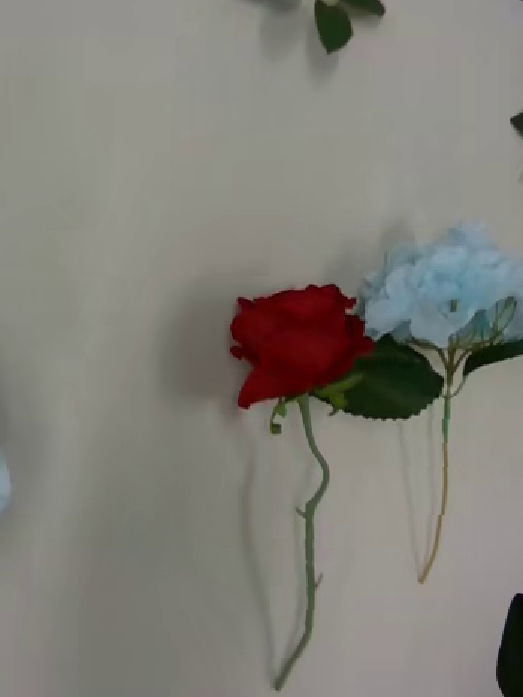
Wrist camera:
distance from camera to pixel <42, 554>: 13.6 in
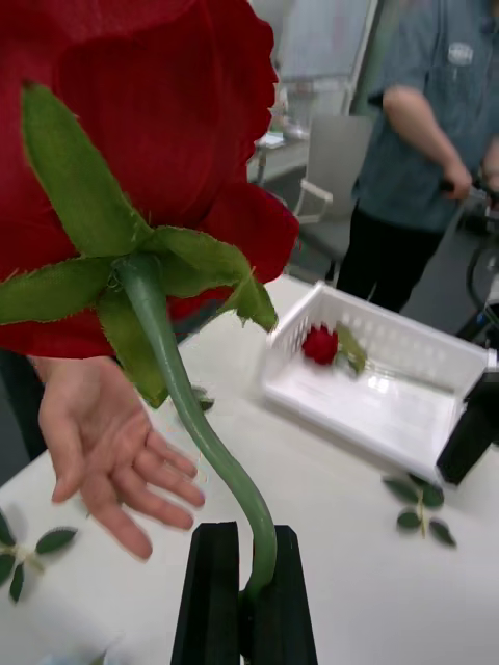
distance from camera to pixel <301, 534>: 21.5 in
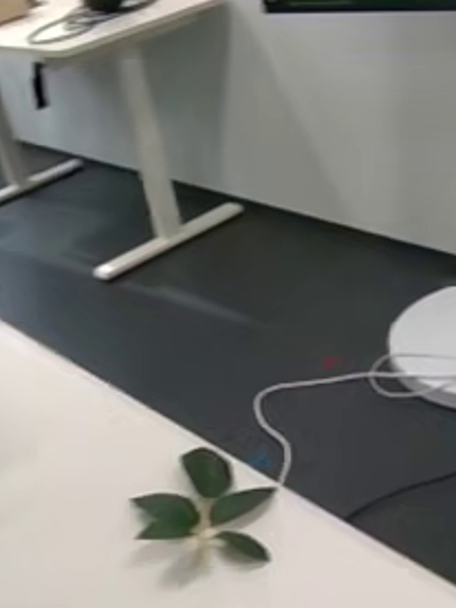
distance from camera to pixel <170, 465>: 28.0 in
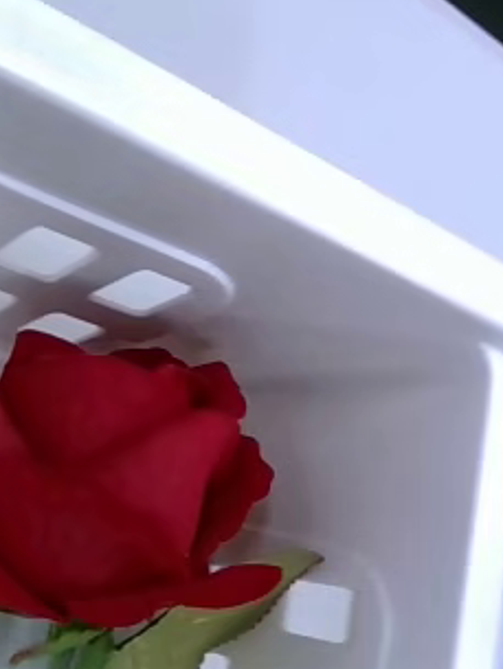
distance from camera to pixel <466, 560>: 7.5 in
